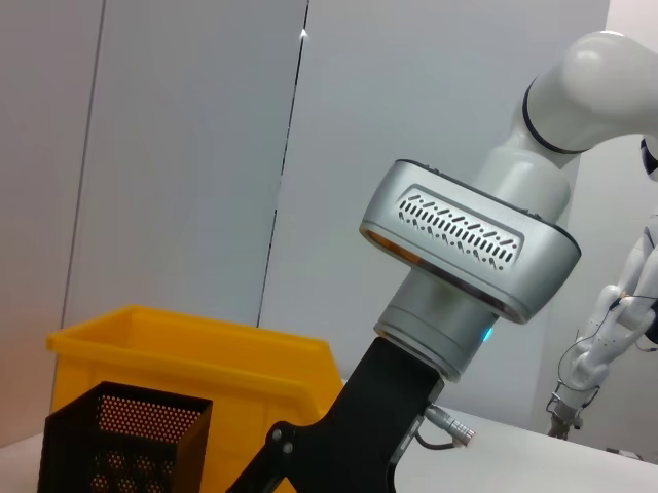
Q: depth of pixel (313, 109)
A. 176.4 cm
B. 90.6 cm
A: B
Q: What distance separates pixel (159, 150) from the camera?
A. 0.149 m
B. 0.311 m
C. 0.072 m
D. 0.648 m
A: D
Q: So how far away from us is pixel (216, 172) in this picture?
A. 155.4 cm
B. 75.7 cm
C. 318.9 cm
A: B
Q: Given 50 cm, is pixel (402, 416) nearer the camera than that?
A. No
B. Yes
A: B
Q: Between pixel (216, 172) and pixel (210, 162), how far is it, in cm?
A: 1.9 cm.
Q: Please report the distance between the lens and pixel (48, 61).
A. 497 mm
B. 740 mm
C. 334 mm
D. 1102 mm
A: A
